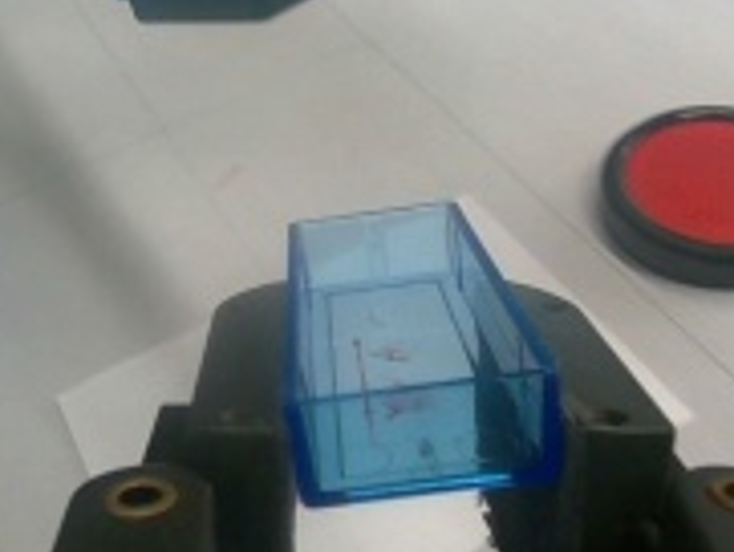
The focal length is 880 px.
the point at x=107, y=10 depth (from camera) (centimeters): 40
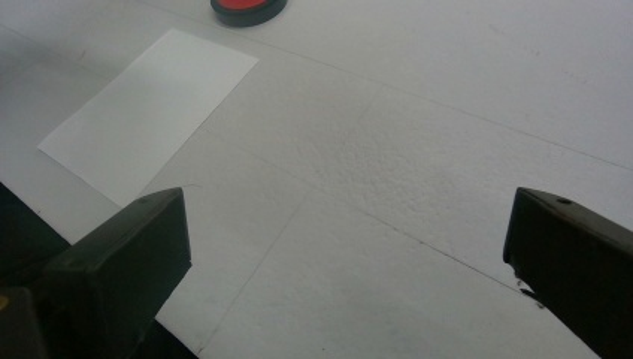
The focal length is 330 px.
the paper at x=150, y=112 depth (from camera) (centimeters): 25
